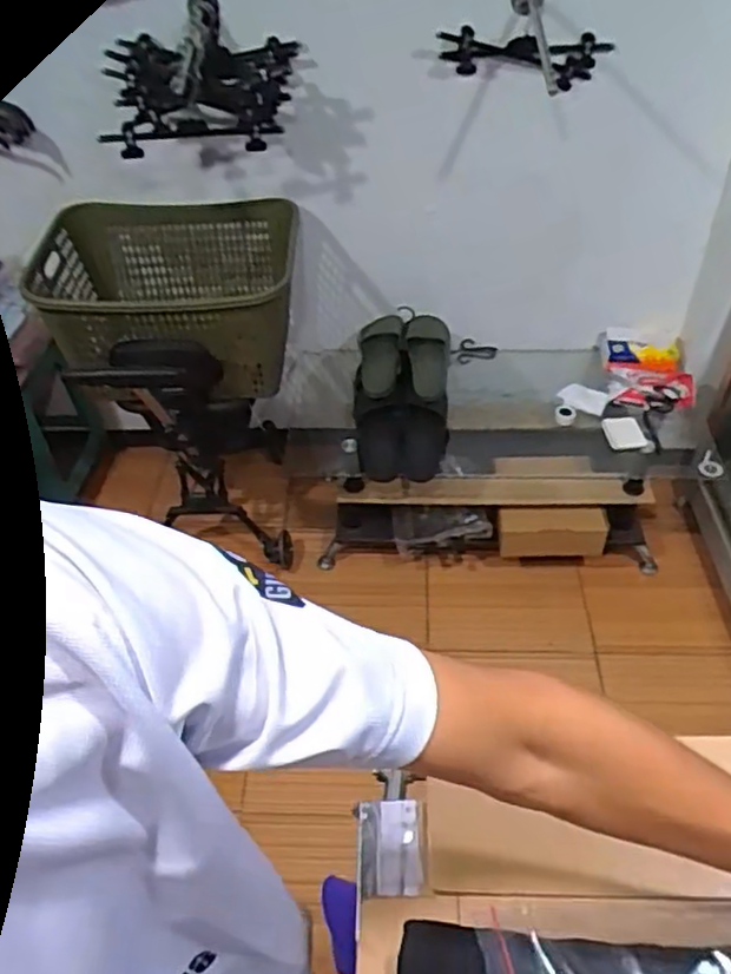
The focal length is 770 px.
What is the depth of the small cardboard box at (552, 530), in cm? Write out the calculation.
Edges: (497, 532), (608, 531)
Real span ≈ 27.4 cm
Span in pixels = √((608 - 497)² + (532 - 531)²) = 111 px
Distance = focal length · real span / span in pixels = 770 · 27.4 / 111 = 190.1 cm
